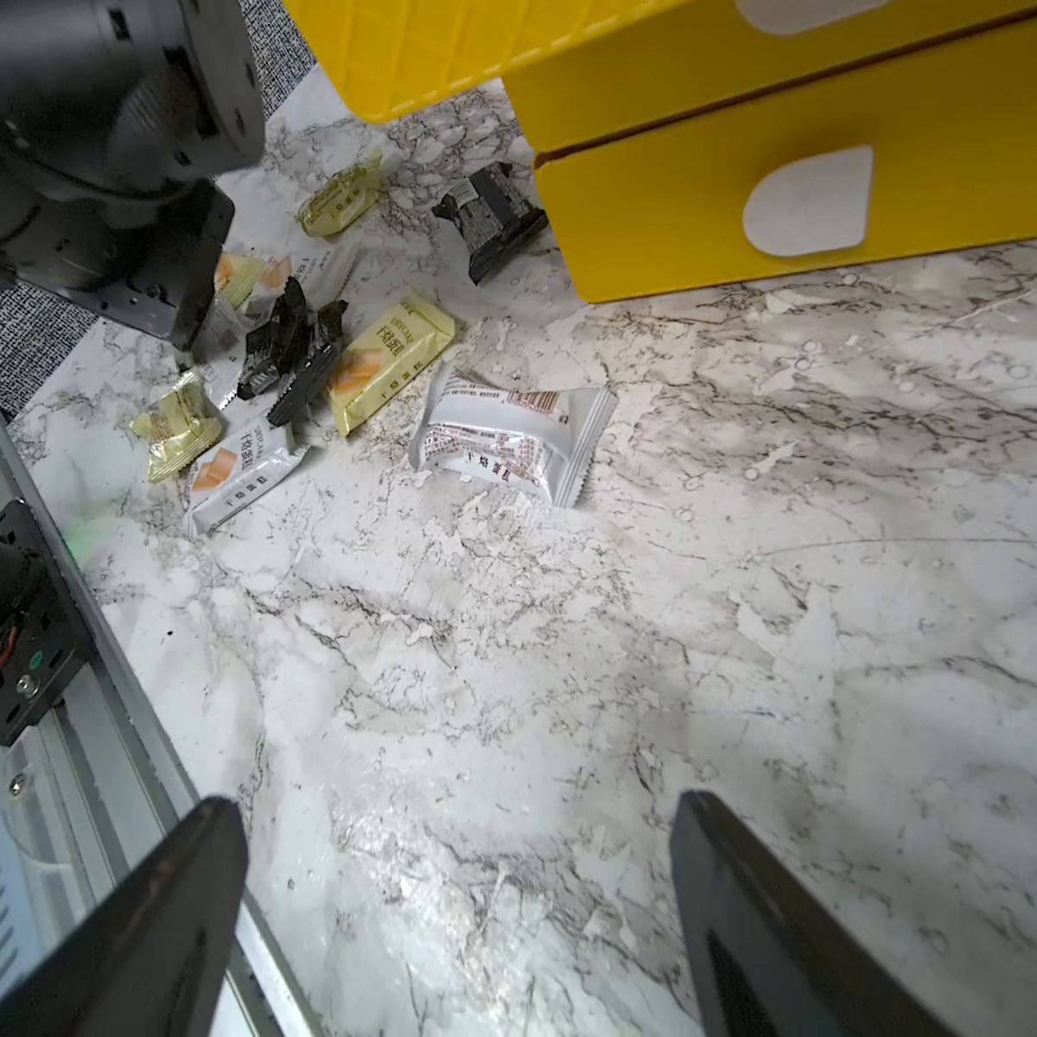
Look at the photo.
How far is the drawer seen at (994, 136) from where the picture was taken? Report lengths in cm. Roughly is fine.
~18 cm
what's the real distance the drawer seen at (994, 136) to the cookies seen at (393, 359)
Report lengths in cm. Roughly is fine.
~25 cm
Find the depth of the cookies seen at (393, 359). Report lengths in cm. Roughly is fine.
~32 cm
